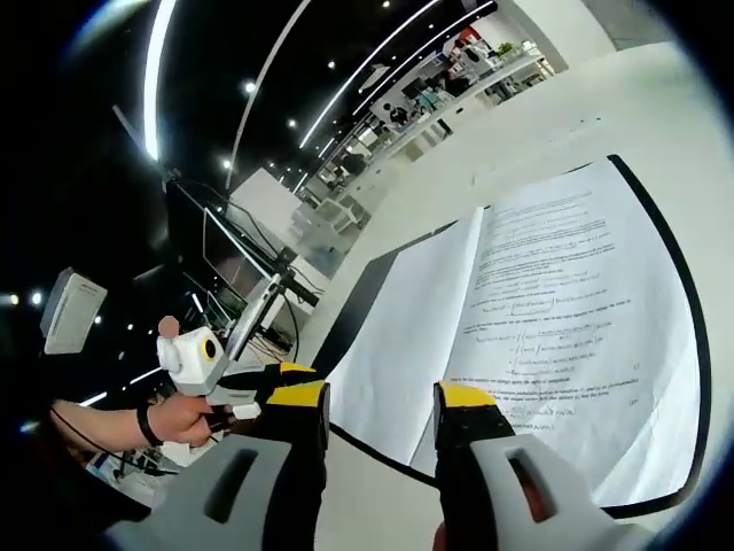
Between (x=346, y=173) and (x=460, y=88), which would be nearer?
(x=460, y=88)

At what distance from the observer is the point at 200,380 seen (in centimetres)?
20.1

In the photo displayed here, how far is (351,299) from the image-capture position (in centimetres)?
46.3

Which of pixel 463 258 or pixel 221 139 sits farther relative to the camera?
pixel 221 139

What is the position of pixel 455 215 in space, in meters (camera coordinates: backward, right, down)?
(-0.358, 0.126, -0.104)

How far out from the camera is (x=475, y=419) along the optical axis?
7.2cm

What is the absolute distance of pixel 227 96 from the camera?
6.741ft

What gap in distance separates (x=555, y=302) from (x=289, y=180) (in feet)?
17.066

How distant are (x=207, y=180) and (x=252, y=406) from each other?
4448mm

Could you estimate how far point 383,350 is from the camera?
0.269 metres

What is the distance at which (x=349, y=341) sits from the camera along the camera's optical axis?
0.355 meters

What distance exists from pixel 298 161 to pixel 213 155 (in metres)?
2.036

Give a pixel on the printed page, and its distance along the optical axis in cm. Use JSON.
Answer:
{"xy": [574, 311], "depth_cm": 11.8}

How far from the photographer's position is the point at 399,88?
12.996ft

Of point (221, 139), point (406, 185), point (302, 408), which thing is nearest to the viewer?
point (302, 408)

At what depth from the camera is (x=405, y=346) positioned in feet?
0.797

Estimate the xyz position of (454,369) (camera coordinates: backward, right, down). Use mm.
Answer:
(-171, 60, 67)

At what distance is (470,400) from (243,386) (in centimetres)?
29.6
